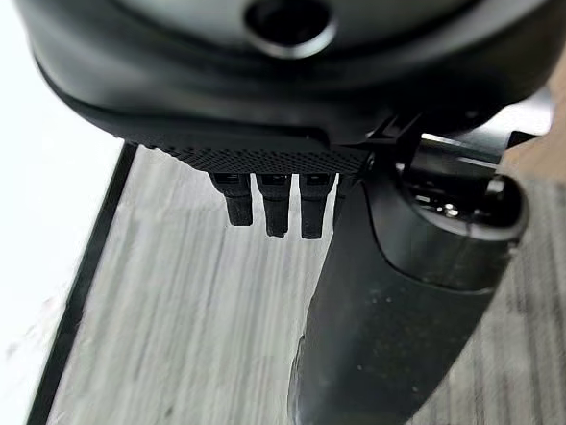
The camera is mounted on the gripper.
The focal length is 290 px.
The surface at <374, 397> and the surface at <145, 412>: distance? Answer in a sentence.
I'd say 463 millimeters.
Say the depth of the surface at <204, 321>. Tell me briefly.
Somewhere near 439 millimeters.
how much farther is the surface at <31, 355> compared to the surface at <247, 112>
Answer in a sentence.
I'd say 400 millimeters.
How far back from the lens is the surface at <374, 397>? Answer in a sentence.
The surface at <374, 397> sits about 73 millimeters away.
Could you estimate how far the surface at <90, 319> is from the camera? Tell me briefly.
Roughly 477 millimeters.
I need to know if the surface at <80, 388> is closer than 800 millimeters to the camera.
Yep
